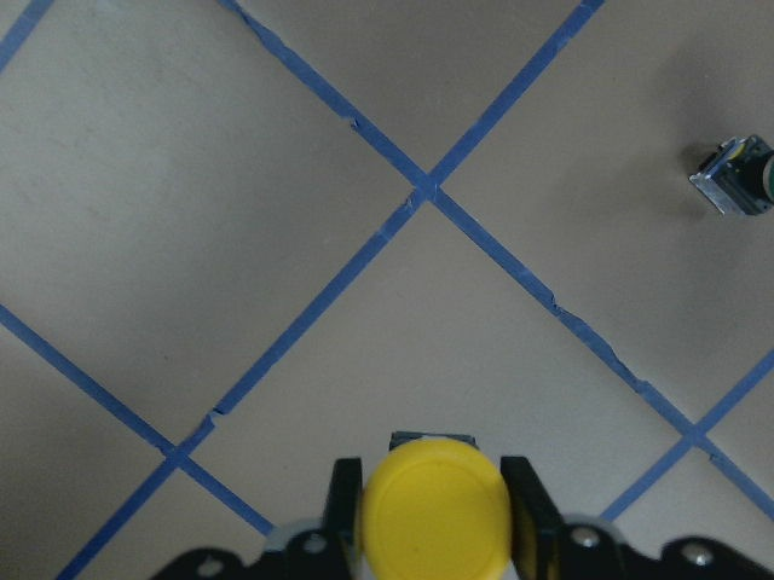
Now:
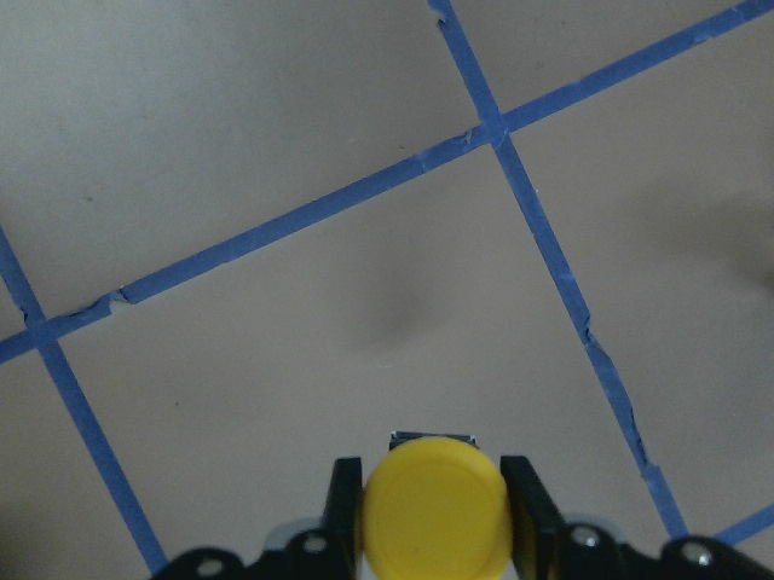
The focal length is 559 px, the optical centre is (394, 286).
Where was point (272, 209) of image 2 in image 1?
[292, 313]
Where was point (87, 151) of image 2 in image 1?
[148, 325]
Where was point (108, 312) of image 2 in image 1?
[212, 426]
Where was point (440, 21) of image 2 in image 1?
[353, 125]
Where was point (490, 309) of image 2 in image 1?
[477, 319]
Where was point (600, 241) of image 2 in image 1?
[540, 236]
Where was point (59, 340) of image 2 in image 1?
[190, 456]
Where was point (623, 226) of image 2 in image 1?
[554, 218]
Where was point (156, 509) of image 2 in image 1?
hidden
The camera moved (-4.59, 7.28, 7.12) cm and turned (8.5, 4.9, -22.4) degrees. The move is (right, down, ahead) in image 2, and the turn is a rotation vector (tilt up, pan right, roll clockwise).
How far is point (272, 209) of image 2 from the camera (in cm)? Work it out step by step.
In image 1: (292, 313)
Lens distortion: small
Without the rotation = (292, 313) rotated by (-8.5, -4.9, 22.4) degrees = (222, 344)
Disparity in y = 344 − 209 = 135 px
Pixels from centre = 344 − 286 = 58 px
Depth = (focal length × move down − pixels from centre × move ahead) ÷ disparity = (559 × 7.28 − 58 × 7.12) ÷ 135 = (4069.52 − 412.96) ÷ 135 = 3656.56 ÷ 135 = 27.1 cm
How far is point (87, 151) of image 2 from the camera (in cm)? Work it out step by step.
In image 1: (148, 325)
Lens distortion: small
Without the rotation = (148, 325) rotated by (-8.5, -4.9, 22.4) degrees = (75, 299)
Disparity in y = 299 − 151 = 148 px
Pixels from centre = 299 − 286 = 13 px
Depth = (focal length × move down − pixels from centre × move ahead) ÷ disparity = (559 × 7.28 − 13 × 7.12) ÷ 148 = (4069.52 − 92.56) ÷ 148 = 3976.96 ÷ 148 = 26.9 cm
